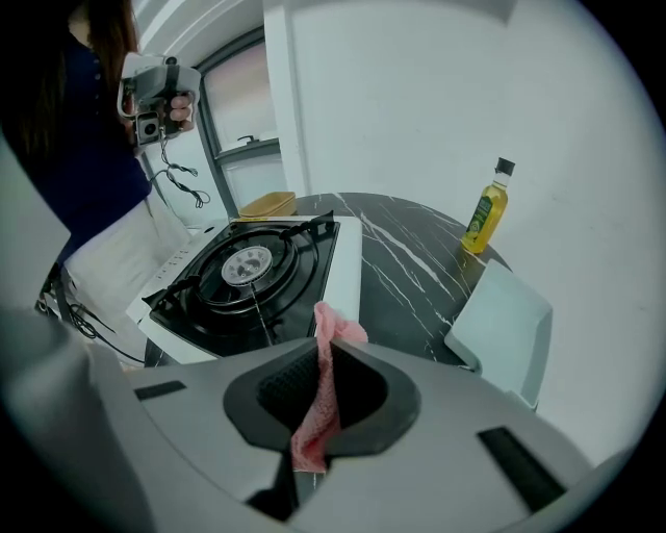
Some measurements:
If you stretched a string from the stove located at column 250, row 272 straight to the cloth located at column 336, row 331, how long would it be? About 135 millimeters, straight-line.
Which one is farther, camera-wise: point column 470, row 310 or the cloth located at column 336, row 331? Looks like point column 470, row 310.
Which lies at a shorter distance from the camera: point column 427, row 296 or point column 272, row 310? Pretty sure it's point column 272, row 310.
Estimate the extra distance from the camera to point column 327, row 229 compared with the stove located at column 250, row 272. Depth difference is 43 millimeters.
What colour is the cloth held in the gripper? The cloth in the gripper is pink.
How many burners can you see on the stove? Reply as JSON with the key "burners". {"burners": 1}
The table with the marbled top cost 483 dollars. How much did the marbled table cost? The marbled table cost 483 dollars.
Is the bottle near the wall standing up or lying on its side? The bottle is standing upright.
